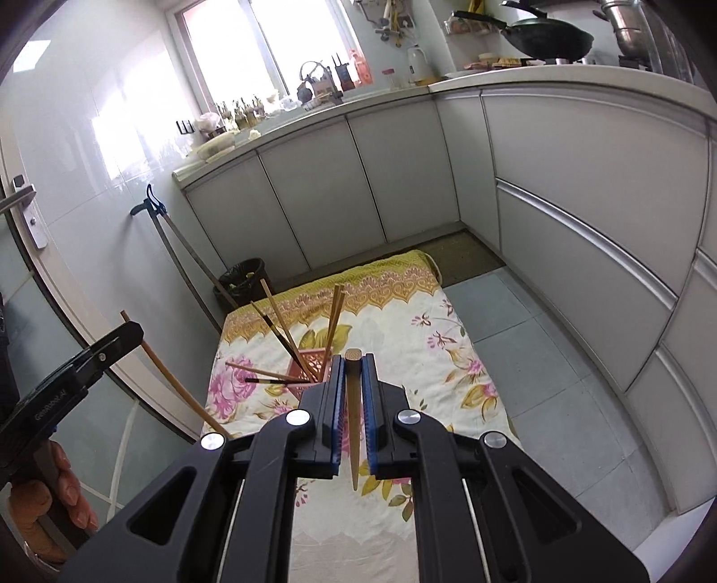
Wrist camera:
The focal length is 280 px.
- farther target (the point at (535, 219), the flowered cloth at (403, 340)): The point at (535, 219).
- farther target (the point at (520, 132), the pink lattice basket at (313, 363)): The point at (520, 132).
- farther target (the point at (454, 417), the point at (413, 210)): The point at (413, 210).
